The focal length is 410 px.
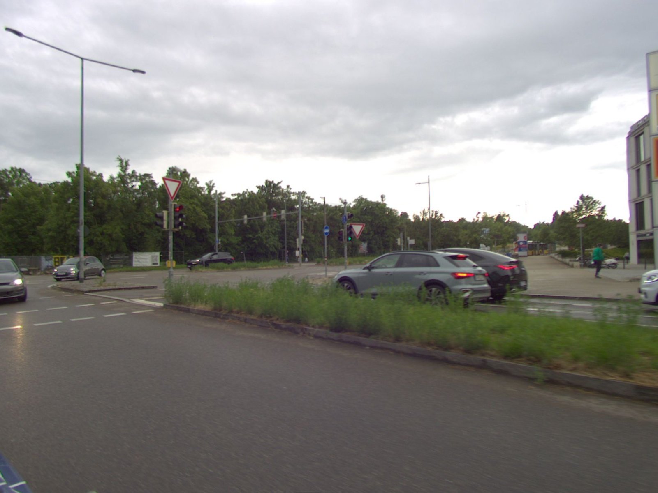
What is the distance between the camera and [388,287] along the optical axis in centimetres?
1039

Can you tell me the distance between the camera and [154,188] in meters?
49.4

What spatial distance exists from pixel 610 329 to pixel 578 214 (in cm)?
3975

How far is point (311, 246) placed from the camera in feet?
243

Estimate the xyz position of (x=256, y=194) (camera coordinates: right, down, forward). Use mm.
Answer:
(-12856, -8851, 71613)

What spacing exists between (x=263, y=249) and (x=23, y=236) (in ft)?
114

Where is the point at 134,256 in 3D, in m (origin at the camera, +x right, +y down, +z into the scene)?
(-23.92, 1.22, 49.18)

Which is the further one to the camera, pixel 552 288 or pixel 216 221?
pixel 216 221

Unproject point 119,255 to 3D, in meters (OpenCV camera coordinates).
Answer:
(-24.98, 1.06, 47.79)

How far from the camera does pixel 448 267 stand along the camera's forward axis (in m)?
9.58

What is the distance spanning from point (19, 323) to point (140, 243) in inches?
1695

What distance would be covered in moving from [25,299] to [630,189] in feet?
206

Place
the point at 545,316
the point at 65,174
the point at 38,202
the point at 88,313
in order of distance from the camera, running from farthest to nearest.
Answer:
the point at 38,202
the point at 65,174
the point at 88,313
the point at 545,316

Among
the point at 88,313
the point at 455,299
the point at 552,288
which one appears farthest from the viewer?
the point at 552,288

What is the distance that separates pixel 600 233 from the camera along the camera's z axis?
126 ft

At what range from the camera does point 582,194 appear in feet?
134

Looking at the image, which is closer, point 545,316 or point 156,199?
point 545,316

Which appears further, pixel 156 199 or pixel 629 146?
pixel 629 146

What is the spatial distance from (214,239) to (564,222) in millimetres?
41615

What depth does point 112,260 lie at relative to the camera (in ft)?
155

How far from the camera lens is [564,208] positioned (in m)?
41.5

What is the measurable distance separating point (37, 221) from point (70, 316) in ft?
199

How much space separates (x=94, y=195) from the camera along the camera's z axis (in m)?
45.8
